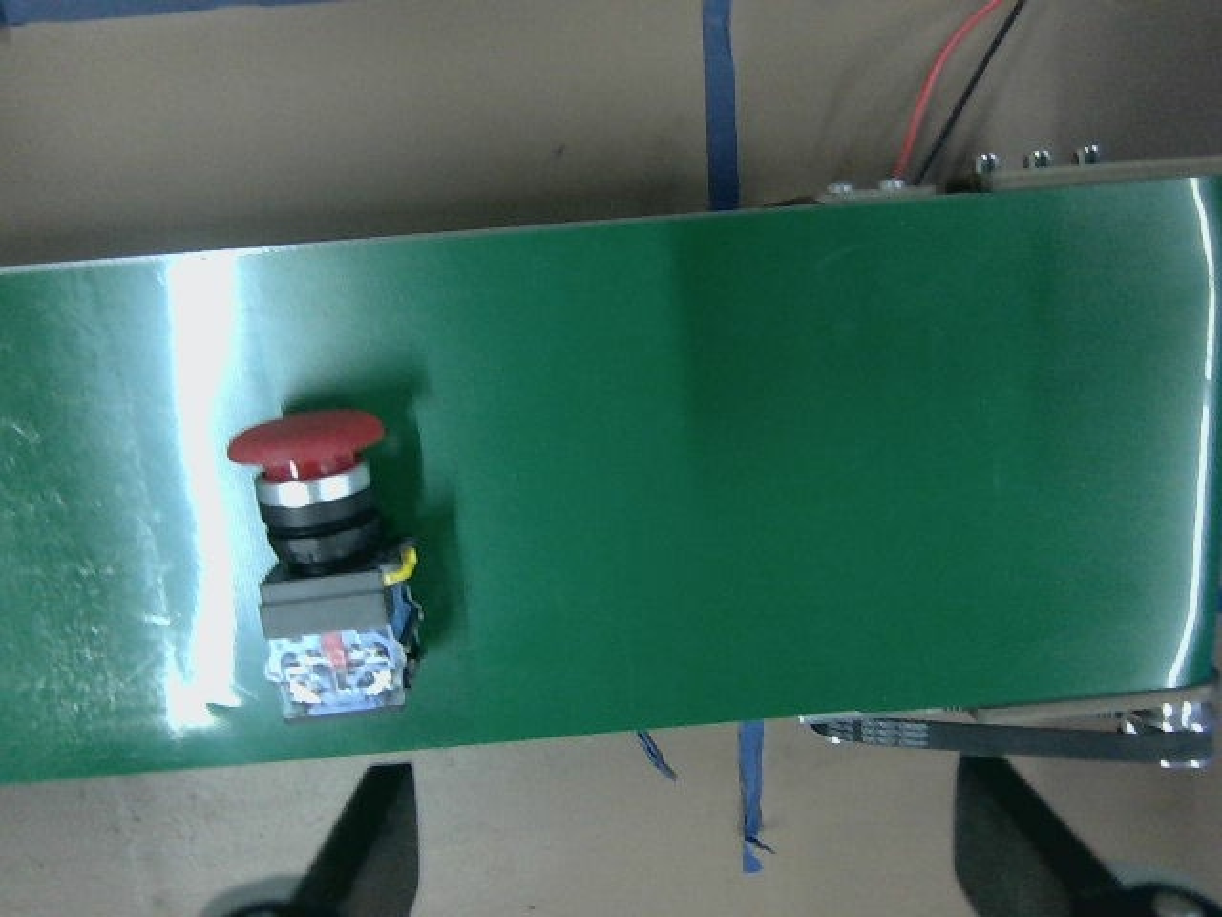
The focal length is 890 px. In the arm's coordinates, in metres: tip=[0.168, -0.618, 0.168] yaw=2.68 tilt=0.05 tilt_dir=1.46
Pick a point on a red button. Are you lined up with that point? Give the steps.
Red button: at (316, 444)
Spot straight below the gripper: (650, 600)
Error right in the image ≈ -0.086 m
Error up in the image ≈ 0.052 m
Image right, in the arm's axes = (cos(yaw), sin(yaw)) = (cos(2.68), sin(2.68)) = (-0.895, 0.445)
Image up, in the arm's axes = (-sin(yaw), cos(yaw)) = (-0.445, -0.895)
Move = error right × image right + error up × image up = -0.086 × (-0.895, 0.445) + 0.052 × (-0.445, -0.895) = (0.054, -0.085) m
Target = tip + move = (0.168, -0.618) + (0.054, -0.085) = (0.222, -0.703) m
Distance to move = √(0.054² + (-0.085)²) = 0.101 m
Lined up (within 0.02 m)? 0.101 ≥ 0.02, so no
